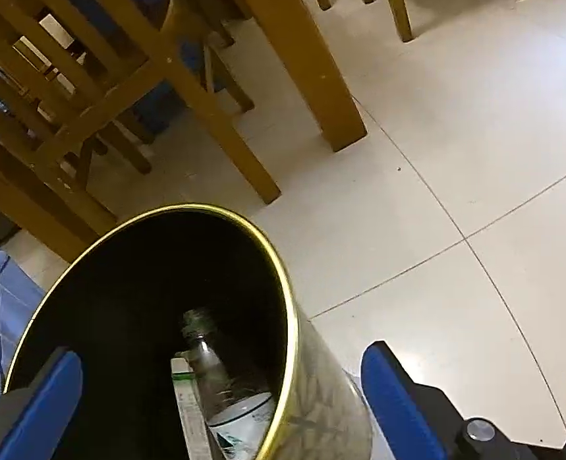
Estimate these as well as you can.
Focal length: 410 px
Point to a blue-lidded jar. There isn't a blue-lidded jar in this view.
Locate the carton and estimate the distance from the camera (cm). <193, 428>, 34.9 cm
